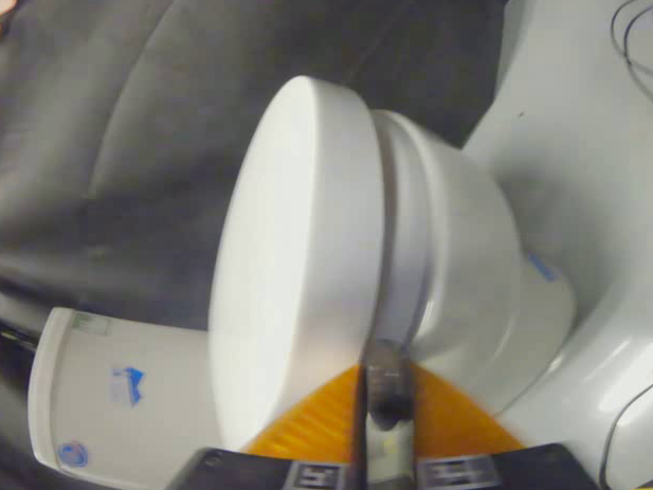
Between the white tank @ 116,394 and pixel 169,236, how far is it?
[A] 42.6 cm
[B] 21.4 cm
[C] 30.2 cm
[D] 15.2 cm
A
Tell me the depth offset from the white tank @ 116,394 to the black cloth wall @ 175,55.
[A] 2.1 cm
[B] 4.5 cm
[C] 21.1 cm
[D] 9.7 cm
D
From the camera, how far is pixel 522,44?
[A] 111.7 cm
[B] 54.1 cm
B
